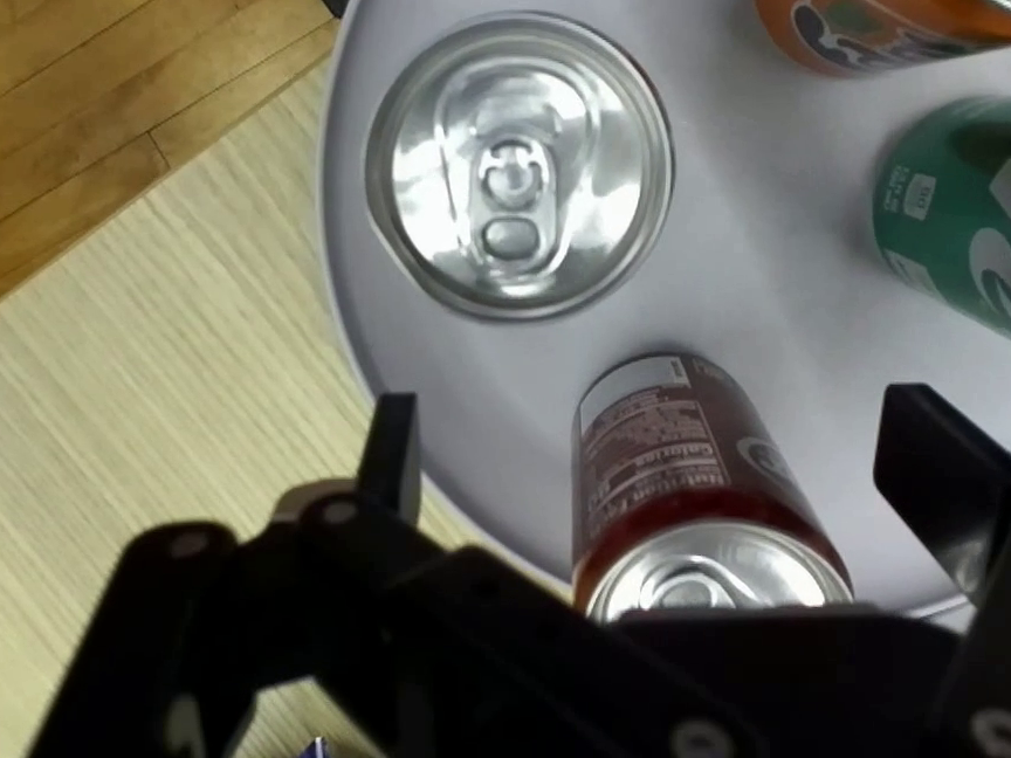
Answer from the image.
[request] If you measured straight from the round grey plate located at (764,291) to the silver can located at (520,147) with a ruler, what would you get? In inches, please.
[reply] 5 in.
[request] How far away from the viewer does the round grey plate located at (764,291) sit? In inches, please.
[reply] 10 in.
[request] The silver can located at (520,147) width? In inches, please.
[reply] 2 in.
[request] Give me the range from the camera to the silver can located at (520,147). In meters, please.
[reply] 0.15 m.
